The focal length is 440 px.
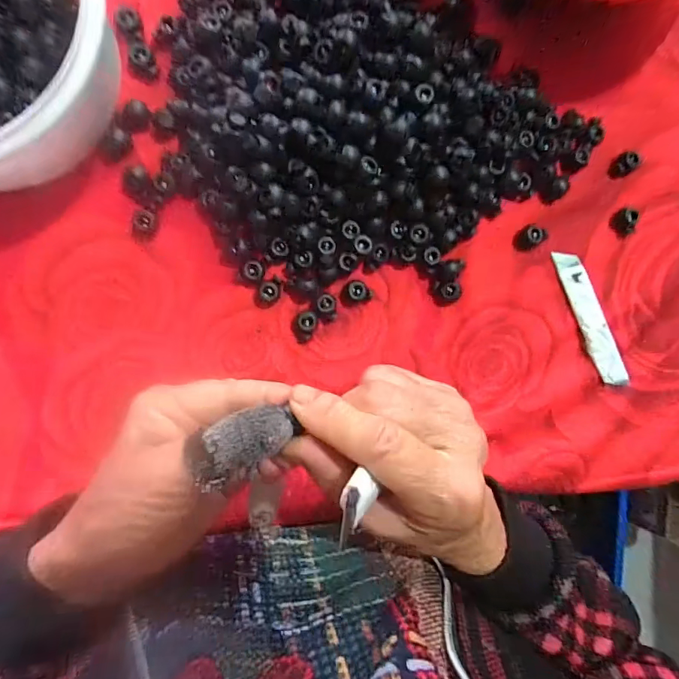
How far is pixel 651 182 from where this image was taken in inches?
12.55

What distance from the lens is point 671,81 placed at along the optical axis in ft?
1.068

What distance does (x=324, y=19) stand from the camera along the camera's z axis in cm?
27.1

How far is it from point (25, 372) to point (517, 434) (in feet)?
1.045

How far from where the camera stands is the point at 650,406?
32.8 centimetres

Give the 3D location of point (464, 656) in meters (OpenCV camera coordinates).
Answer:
(0.059, 0.148, 0.208)

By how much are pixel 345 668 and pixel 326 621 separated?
0.090 ft

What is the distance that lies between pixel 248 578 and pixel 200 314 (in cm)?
15.9

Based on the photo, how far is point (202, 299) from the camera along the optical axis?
28.7 cm

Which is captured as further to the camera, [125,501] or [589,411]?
[589,411]

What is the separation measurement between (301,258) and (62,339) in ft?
0.512

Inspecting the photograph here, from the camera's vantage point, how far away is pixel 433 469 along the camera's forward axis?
0.563ft

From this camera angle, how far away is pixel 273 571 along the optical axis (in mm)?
250

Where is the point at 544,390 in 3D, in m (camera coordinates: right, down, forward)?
(0.144, 0.036, 0.311)

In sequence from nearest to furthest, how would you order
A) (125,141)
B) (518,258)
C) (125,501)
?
(125,501) → (125,141) → (518,258)

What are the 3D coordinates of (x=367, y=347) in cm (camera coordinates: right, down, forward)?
(1.9, 0.5, 30.3)

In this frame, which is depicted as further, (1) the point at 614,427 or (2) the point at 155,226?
(1) the point at 614,427

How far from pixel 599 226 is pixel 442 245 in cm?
12.2

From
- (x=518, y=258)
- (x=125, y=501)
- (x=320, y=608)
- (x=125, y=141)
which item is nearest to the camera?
(x=125, y=501)

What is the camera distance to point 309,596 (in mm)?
235

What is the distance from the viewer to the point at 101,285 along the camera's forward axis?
0.913 feet

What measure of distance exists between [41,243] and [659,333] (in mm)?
424

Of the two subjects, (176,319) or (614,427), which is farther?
(614,427)
